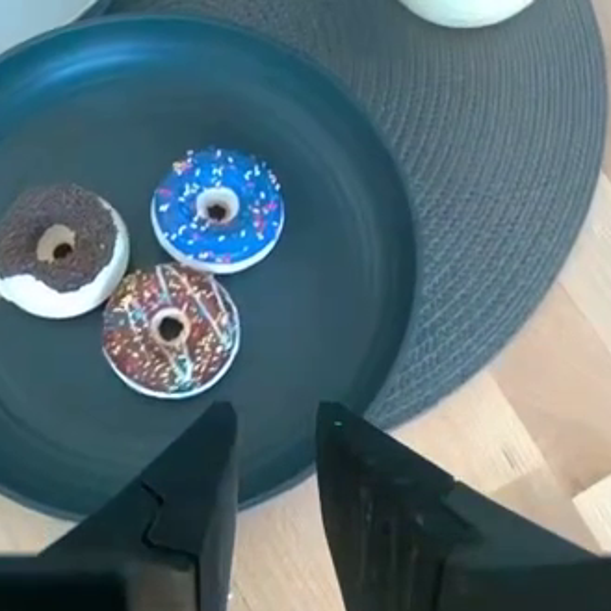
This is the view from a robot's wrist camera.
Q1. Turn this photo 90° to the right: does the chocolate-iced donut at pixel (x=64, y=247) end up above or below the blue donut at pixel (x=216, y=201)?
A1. above

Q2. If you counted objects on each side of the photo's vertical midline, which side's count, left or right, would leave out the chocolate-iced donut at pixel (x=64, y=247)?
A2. right

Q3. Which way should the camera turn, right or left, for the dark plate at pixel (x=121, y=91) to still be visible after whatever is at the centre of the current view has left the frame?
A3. left

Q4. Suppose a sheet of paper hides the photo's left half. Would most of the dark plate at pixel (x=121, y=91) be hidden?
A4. yes

